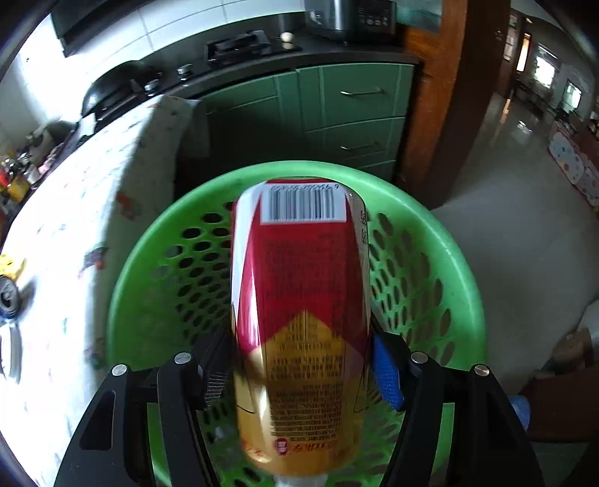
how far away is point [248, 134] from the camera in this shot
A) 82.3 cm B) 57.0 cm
B

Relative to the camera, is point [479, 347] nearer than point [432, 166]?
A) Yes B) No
A

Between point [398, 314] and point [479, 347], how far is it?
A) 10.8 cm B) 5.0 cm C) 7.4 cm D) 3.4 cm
A

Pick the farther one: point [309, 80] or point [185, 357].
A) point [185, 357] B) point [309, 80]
B

